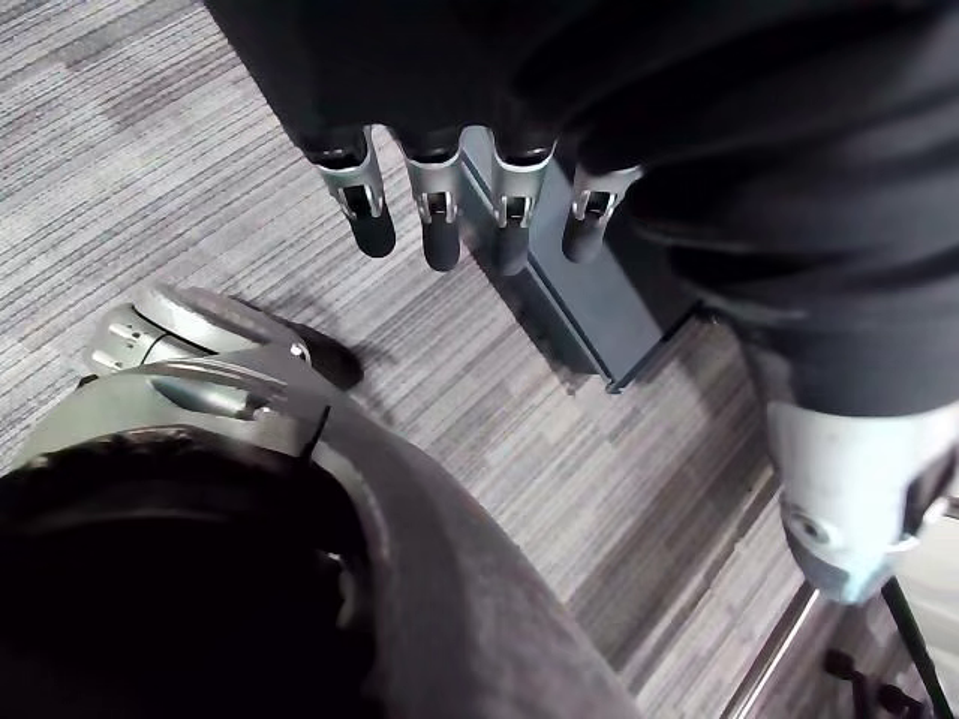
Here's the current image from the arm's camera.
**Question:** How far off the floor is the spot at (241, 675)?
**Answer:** 0.520 m.

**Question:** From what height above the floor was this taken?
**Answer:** 0.607 m.

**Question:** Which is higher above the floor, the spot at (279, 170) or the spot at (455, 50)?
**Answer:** The spot at (455, 50).

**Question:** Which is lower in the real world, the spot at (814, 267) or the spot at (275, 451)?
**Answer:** The spot at (275, 451).

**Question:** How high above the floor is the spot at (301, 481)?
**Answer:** 0.481 m.

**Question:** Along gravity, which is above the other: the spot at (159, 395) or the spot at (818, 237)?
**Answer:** The spot at (818, 237).

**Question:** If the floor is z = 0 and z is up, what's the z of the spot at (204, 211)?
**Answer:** 0.000 m.

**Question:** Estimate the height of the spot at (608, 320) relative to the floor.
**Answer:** 0.134 m.

